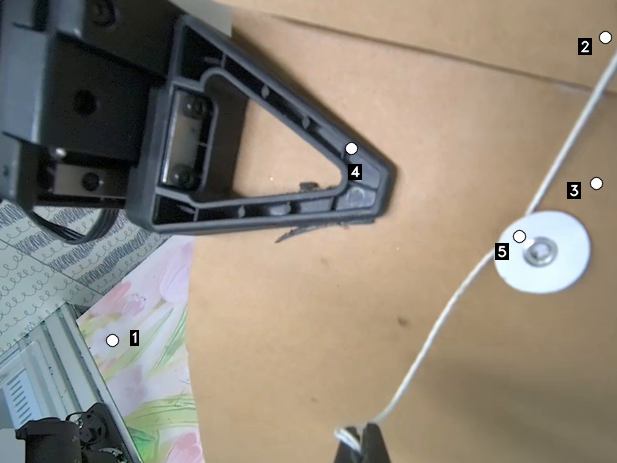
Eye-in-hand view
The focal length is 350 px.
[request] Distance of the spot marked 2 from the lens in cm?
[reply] 6.9
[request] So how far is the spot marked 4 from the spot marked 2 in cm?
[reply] 6.3
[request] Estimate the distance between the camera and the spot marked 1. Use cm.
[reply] 60.4
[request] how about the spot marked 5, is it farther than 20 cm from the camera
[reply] no
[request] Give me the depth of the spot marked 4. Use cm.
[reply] 10.2
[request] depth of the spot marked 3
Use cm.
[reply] 7.9
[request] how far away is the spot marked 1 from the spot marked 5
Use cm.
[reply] 65.6
